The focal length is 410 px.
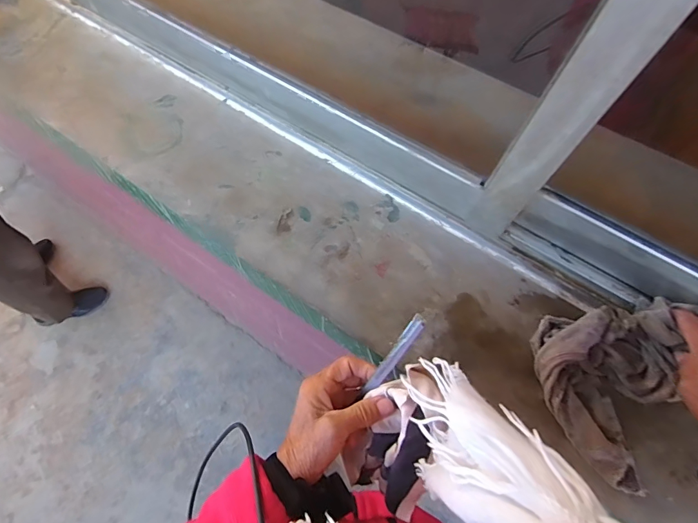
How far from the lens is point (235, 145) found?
61.0 cm

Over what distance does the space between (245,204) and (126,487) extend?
1071mm

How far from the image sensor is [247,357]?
4.513 ft

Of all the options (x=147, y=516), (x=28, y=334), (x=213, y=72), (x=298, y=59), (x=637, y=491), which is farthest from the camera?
(x=28, y=334)

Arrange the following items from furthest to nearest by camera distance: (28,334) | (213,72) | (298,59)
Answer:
(28,334), (298,59), (213,72)

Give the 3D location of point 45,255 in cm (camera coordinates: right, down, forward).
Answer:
(-113.2, -2.3, 142.7)

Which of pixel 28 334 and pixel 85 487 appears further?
pixel 28 334

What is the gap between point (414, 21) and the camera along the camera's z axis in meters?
1.663

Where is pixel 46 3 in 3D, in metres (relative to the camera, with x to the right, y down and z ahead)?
(-0.550, -0.468, 0.695)

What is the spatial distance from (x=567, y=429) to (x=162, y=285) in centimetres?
138.2

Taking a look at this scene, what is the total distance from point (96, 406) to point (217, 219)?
107.7cm

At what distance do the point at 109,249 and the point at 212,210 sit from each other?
46.96 inches

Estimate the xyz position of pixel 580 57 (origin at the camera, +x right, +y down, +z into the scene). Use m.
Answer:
(0.174, -0.156, 0.335)

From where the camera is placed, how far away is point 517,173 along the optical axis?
1.436 feet

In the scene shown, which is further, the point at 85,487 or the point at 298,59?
the point at 85,487

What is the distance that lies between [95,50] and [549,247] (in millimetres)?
771

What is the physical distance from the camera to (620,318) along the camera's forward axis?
1.540 ft

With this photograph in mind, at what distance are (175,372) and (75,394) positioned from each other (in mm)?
324

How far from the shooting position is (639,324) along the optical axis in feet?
1.556

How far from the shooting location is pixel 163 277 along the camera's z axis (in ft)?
4.897

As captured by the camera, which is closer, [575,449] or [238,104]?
[575,449]

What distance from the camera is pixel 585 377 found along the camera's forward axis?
0.480 m

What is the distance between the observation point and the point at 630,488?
1.456 ft
